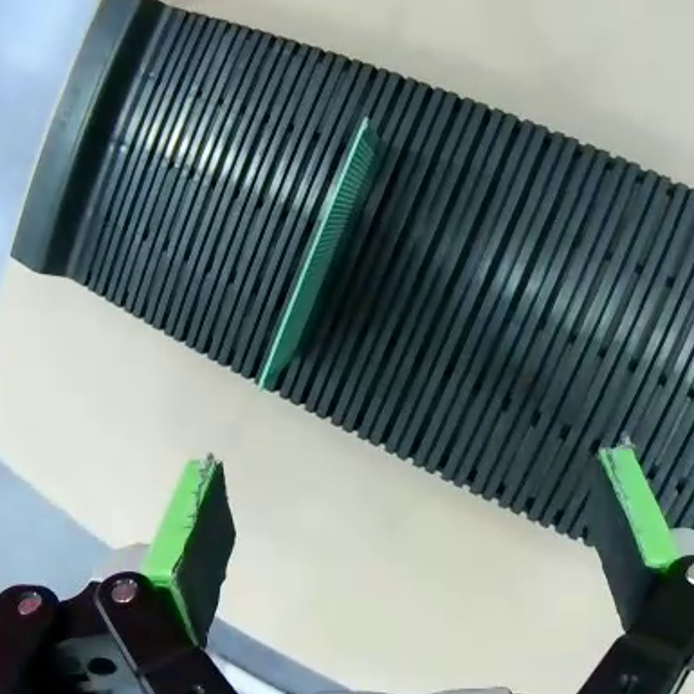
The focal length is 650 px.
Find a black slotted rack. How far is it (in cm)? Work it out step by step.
Pixel: (541, 303)
Opposite edges: (394, 452), (536, 124)
Size in pixels = √((536 - 394)² + (452 - 124)²) = 357 px
Real size ≈ 17.7 cm
Depth = focal length · real size / size in pixels = 650 · 17.7 / 357 = 32.2 cm
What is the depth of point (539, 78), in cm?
32.4
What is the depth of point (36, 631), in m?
0.080
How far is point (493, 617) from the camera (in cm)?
32.3
